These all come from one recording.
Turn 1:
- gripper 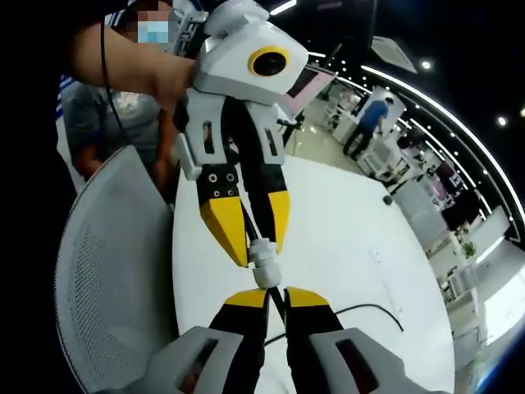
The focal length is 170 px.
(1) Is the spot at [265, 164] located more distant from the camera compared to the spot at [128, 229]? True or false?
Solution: false
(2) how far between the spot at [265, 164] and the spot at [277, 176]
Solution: approx. 1.4 centimetres
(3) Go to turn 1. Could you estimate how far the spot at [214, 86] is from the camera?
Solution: approx. 9.7 centimetres
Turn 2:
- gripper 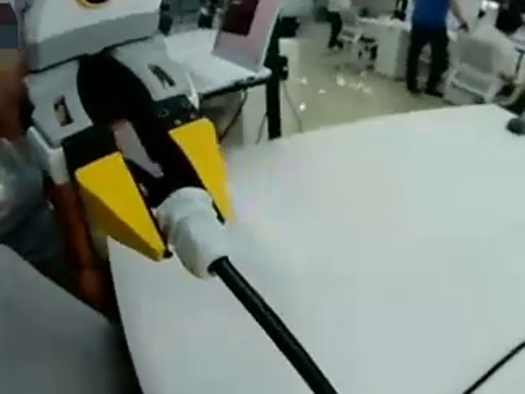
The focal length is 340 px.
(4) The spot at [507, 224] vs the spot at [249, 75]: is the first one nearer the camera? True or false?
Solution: true
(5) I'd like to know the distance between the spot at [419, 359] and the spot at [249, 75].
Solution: approx. 53.6 centimetres
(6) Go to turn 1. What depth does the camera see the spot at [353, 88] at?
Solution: approx. 423.4 centimetres
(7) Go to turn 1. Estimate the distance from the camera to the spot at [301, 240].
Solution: approx. 42.6 centimetres
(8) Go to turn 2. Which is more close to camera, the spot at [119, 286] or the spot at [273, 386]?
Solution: the spot at [273, 386]
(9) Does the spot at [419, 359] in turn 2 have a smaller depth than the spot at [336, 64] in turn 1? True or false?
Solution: true
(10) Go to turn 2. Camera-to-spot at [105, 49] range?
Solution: approx. 17.1 centimetres
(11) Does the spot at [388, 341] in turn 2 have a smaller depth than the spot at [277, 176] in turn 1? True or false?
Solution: false
